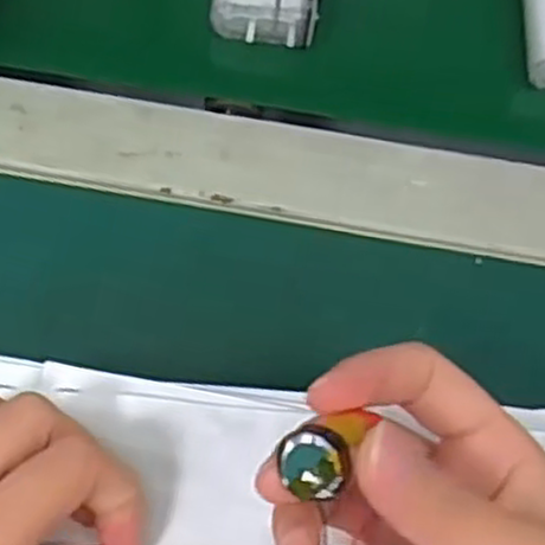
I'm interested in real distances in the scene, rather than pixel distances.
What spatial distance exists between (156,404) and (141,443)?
1.3 cm

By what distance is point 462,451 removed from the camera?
232 mm

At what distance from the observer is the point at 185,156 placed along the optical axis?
334 millimetres

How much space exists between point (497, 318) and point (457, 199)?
4.7 centimetres

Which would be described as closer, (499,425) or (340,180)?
(499,425)

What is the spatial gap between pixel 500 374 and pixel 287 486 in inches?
5.85

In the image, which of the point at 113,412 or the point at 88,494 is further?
the point at 113,412

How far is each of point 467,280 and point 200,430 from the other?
0.120 meters

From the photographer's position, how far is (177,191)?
329 mm

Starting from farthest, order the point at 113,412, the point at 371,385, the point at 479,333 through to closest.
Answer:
the point at 479,333, the point at 113,412, the point at 371,385

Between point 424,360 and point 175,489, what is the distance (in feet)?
0.296

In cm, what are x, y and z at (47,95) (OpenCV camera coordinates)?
(-8.8, -7.0, 33.7)

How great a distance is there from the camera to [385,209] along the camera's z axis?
33.2cm

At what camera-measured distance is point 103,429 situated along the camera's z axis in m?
0.273

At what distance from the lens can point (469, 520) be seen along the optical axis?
8.04 inches

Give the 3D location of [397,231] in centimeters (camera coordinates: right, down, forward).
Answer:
(4.6, -1.5, 33.1)

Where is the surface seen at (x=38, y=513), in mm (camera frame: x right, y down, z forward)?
(-60, 62, 220)

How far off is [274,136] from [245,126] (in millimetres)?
12

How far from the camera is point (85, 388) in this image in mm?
280

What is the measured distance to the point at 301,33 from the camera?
13.73 inches

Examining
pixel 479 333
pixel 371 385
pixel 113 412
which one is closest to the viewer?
pixel 371 385

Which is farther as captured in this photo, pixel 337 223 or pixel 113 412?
pixel 337 223

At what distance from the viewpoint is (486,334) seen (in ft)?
1.071
